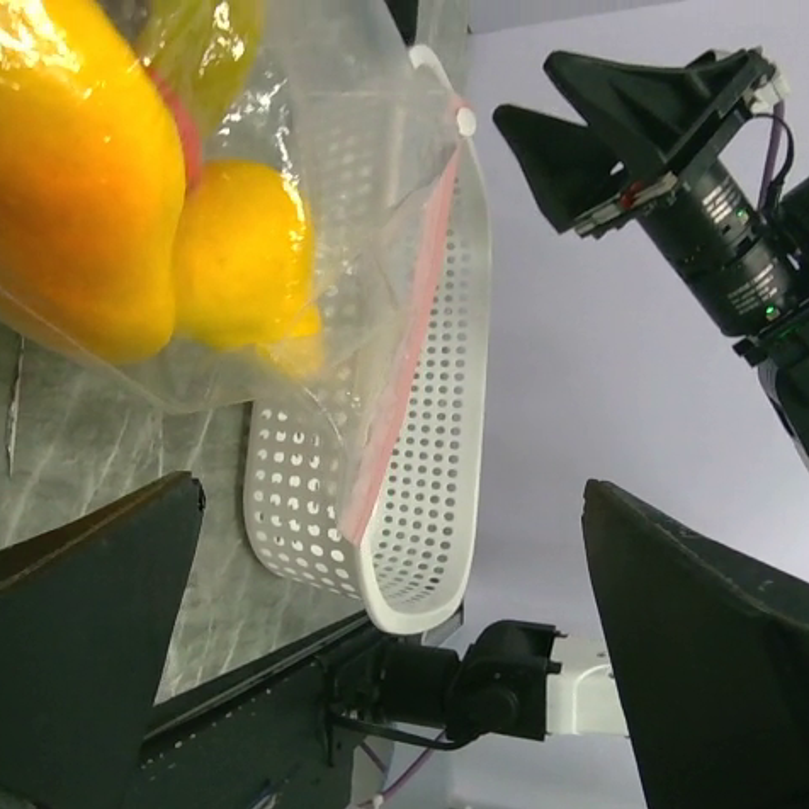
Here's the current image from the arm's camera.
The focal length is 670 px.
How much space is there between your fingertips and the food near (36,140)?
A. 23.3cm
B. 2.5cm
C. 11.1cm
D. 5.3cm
C
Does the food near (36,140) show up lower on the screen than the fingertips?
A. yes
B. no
B
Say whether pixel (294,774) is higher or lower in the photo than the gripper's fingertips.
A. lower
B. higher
A
